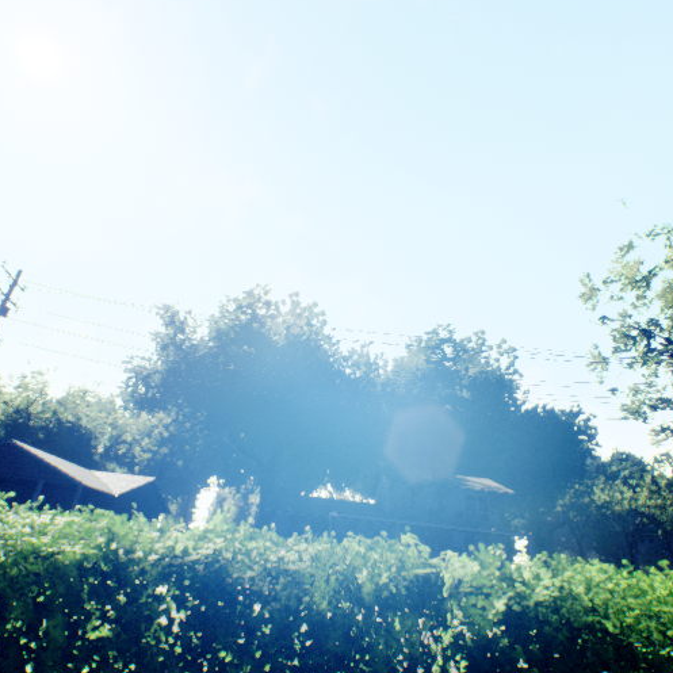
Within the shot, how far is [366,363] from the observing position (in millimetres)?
69415

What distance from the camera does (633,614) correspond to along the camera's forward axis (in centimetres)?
285

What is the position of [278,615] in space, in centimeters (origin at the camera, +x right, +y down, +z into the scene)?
(-38, 185, 275)

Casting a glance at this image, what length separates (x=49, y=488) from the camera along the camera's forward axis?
31.1 m

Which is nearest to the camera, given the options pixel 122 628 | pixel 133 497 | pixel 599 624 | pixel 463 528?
pixel 122 628

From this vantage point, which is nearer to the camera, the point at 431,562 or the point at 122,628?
the point at 122,628

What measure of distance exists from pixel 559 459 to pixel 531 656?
60.2m

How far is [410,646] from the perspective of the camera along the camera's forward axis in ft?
9.01

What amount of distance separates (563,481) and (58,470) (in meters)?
56.6

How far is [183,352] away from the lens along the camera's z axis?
55464 mm

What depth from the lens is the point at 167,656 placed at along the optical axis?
2544mm

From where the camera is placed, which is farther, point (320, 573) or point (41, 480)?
point (41, 480)

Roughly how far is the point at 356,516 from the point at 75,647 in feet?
103

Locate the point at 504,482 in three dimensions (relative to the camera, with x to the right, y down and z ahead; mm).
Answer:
(24441, 21724, 61536)

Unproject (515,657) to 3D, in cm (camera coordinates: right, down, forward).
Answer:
(121, 220, 280)

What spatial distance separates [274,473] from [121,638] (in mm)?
59326

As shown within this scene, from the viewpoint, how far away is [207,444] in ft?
191

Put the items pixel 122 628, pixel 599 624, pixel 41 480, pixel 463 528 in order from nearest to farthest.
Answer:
pixel 122 628 < pixel 599 624 < pixel 41 480 < pixel 463 528

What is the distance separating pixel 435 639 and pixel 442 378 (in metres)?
60.8

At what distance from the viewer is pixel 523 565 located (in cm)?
330

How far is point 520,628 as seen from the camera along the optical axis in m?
2.88

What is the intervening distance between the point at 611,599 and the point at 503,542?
126 ft

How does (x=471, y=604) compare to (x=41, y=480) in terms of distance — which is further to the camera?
(x=41, y=480)
